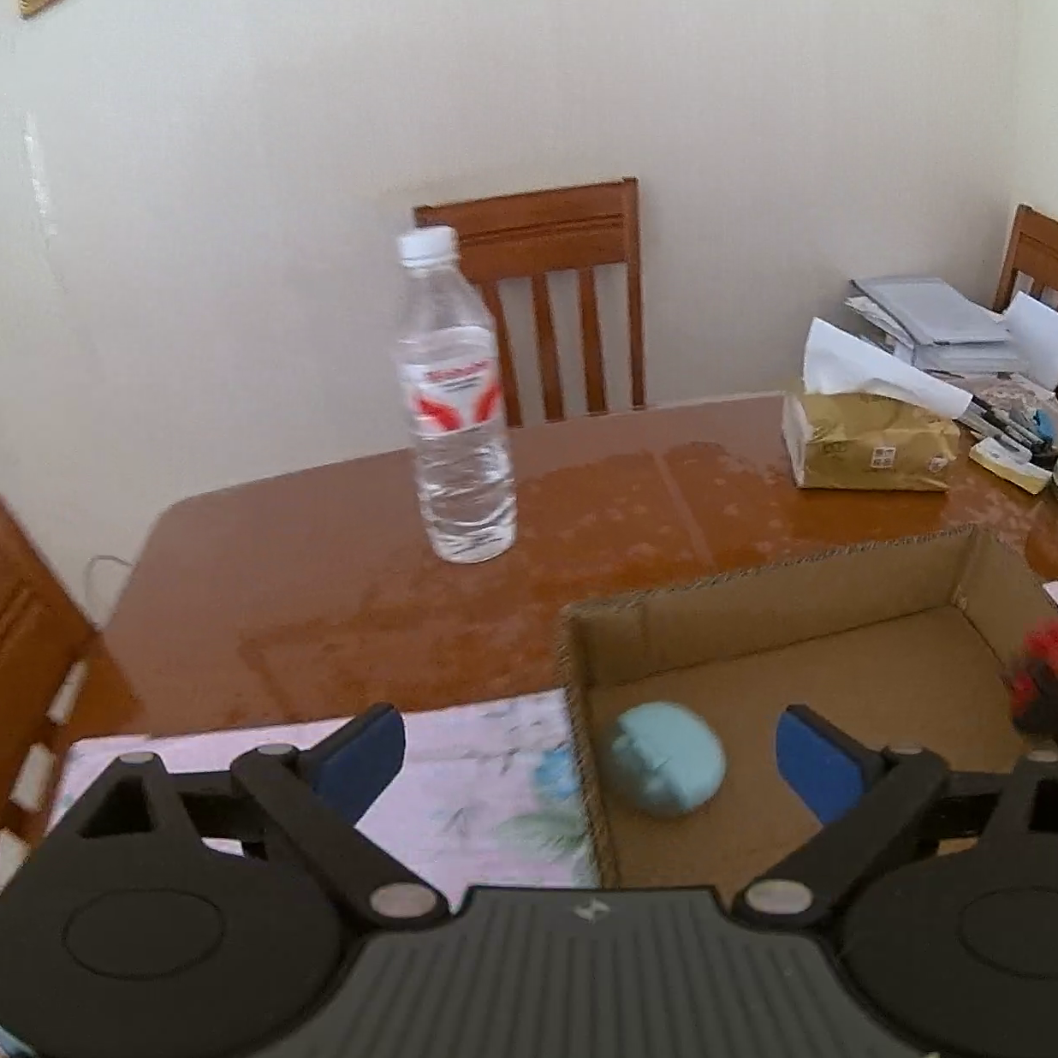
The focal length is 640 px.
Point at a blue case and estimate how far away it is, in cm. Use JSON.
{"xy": [665, 769], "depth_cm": 26.7}
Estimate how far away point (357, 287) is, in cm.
102.4
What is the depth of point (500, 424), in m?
0.390
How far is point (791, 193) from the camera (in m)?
1.048
